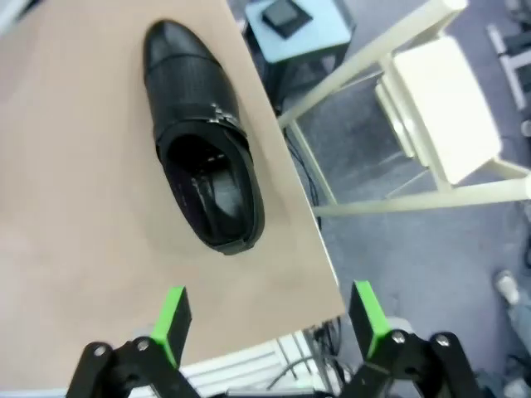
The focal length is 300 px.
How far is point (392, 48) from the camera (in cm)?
53.6
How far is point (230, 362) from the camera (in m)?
0.51
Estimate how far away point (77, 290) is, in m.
0.35
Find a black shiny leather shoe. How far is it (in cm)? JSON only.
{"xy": [227, 198], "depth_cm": 30.9}
